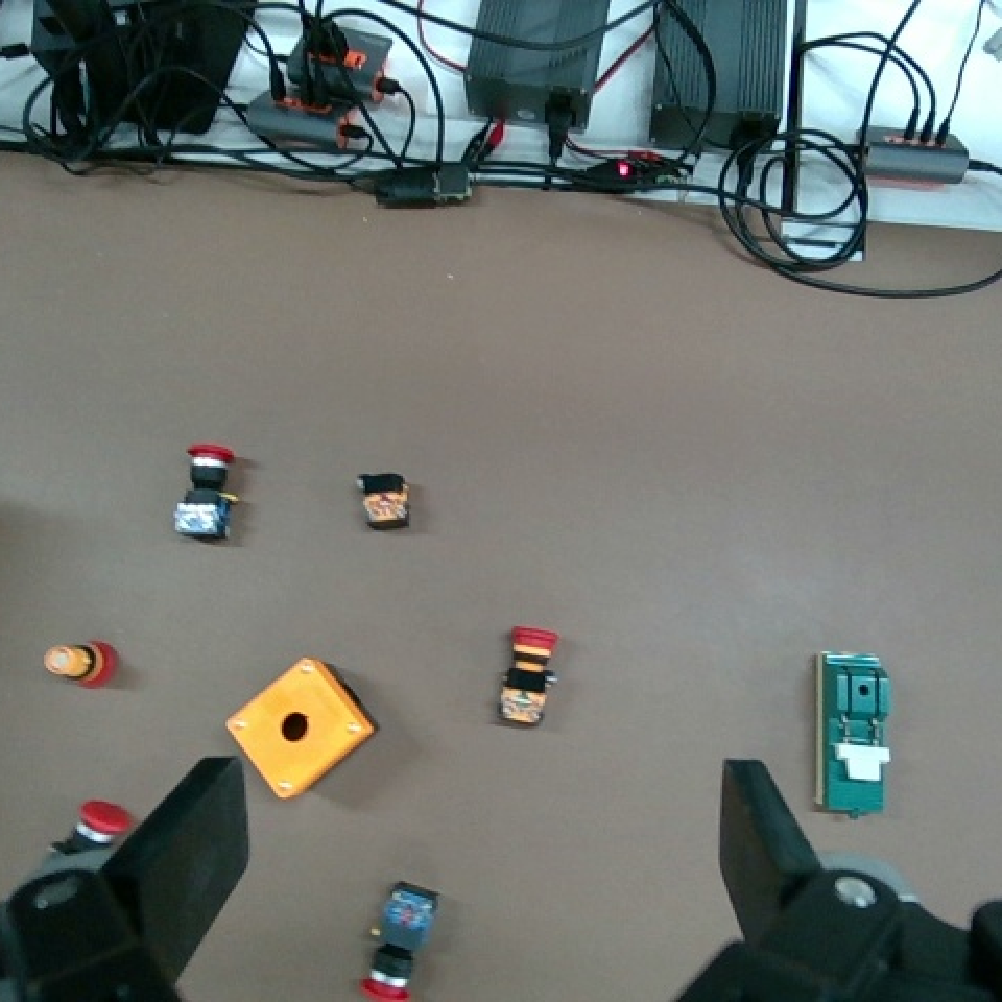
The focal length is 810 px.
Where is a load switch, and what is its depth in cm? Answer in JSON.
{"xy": [856, 731], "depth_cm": 62.0}
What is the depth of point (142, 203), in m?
0.79
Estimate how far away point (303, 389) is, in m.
0.74
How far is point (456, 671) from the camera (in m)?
0.67
